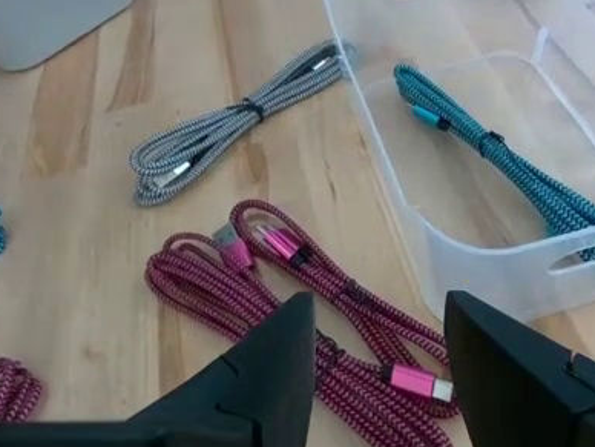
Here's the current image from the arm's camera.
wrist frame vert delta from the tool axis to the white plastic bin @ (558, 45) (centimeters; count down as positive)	-5.8
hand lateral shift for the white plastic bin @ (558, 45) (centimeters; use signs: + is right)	13.0
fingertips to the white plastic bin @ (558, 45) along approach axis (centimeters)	25.4
